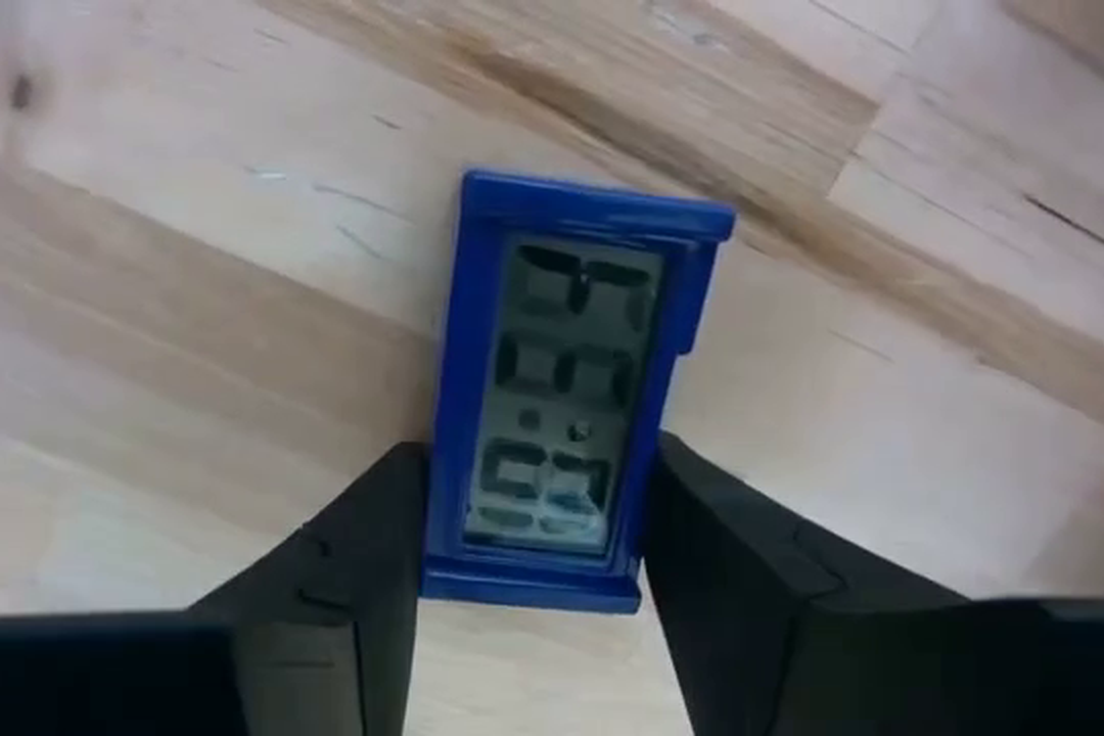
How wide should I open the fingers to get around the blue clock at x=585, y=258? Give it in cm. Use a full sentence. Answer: The blue clock at x=585, y=258 is approximately 3.1cm in width.
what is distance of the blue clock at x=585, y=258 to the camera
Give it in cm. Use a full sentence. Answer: From the viewpoint of this photo, the blue clock at x=585, y=258 is 8.9cm away.
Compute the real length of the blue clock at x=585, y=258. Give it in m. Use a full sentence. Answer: Based on the photo, the length of the blue clock at x=585, y=258 is estimated at 0.061m.
